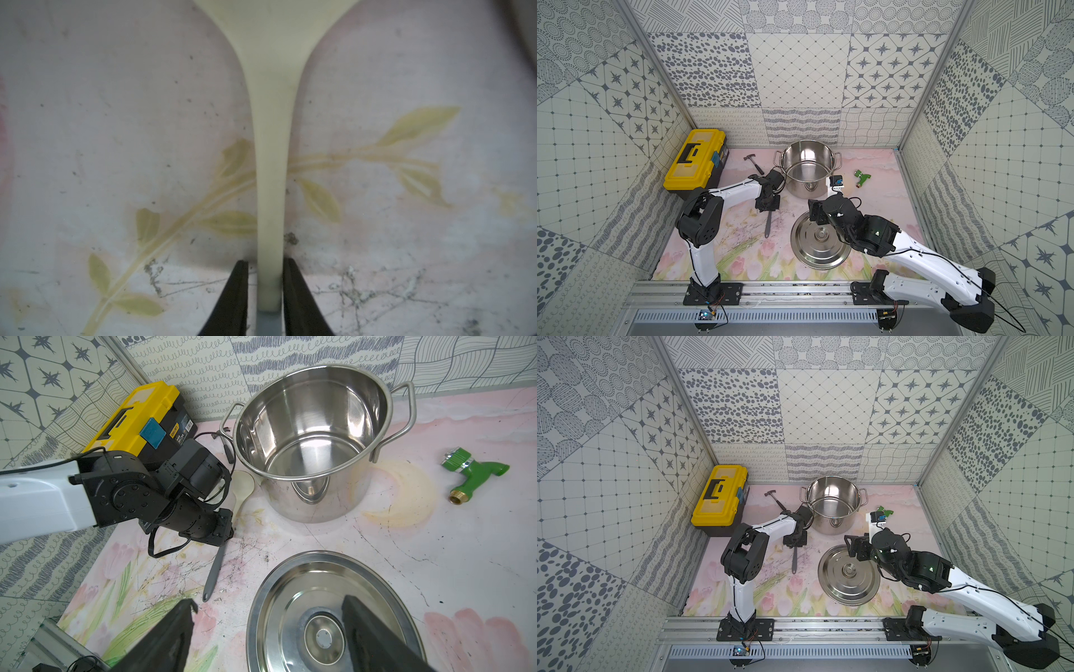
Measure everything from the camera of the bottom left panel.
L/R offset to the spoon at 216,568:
11 cm left.
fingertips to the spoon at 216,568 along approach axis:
24 cm.
